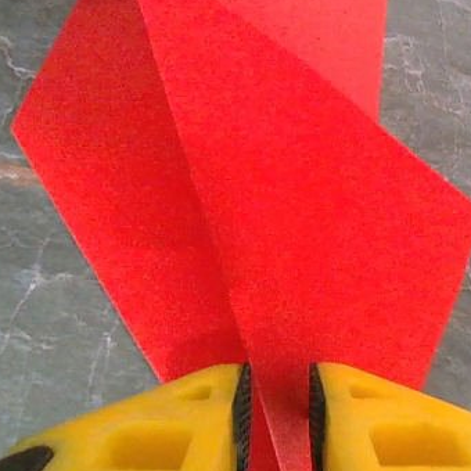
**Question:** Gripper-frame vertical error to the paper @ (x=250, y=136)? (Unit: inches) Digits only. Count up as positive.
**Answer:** 1.4

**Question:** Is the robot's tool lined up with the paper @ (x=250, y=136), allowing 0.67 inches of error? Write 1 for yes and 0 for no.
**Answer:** 0

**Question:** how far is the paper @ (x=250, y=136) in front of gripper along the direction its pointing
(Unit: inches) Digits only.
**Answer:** 1.1

